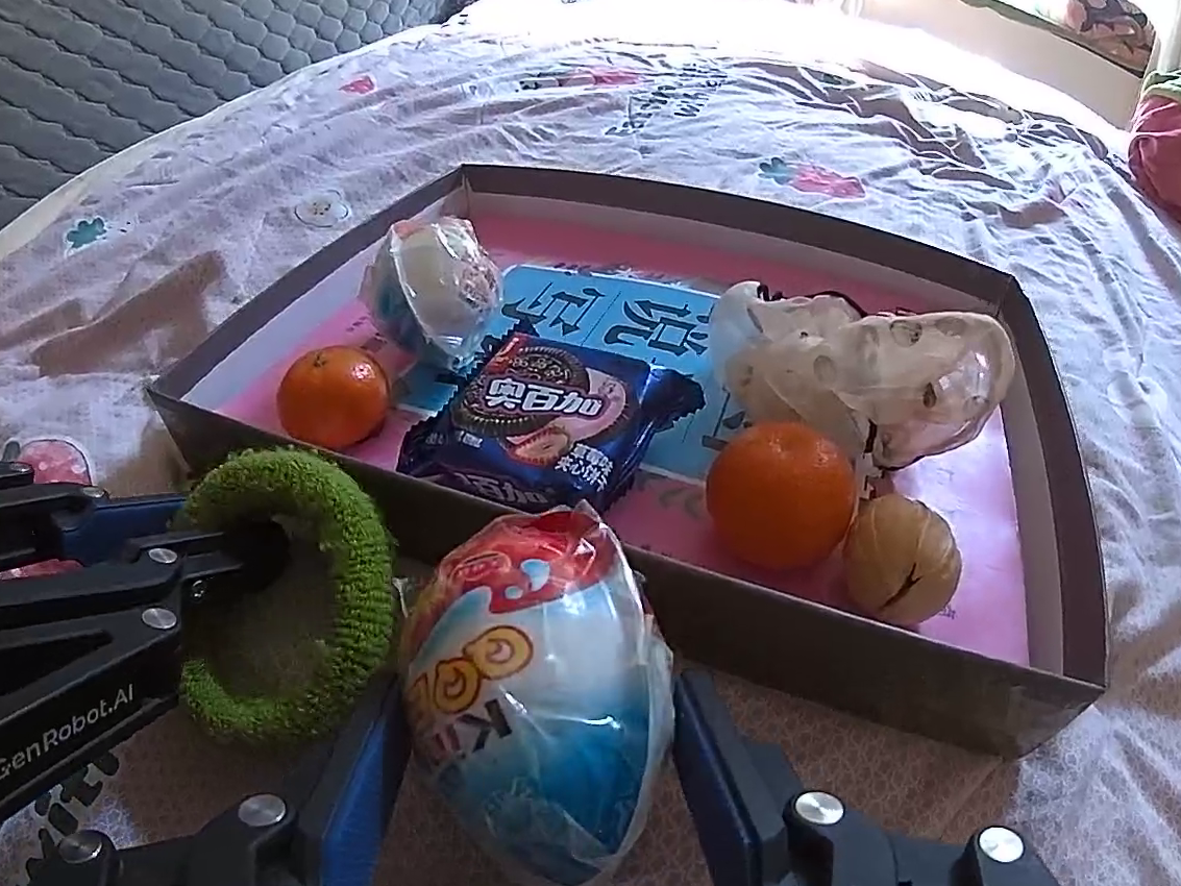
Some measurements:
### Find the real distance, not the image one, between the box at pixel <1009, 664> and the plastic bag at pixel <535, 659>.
Estimated: 4.0 inches.

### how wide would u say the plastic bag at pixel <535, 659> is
Close to 1.8 inches.

